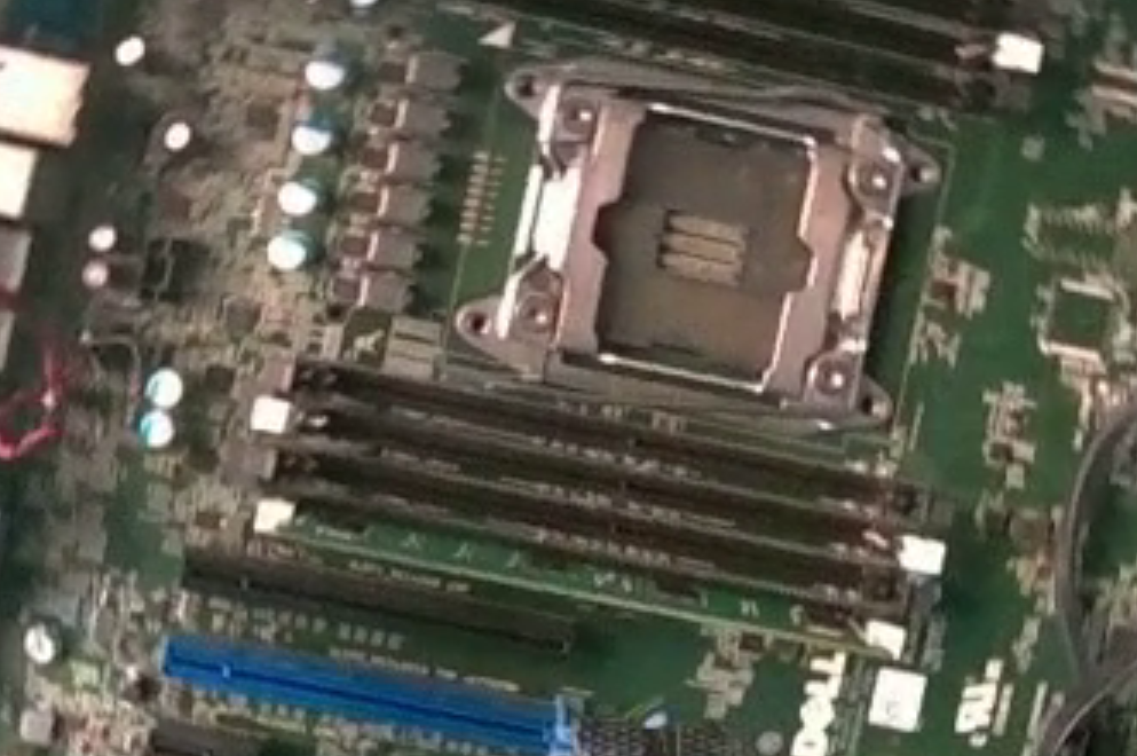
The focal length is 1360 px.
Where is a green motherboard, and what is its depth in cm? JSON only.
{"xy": [609, 256], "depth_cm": 31.3}
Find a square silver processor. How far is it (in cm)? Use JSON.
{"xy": [709, 221], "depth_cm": 31.5}
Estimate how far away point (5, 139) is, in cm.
28.4
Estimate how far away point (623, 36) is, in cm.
31.6
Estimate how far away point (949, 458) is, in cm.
31.9
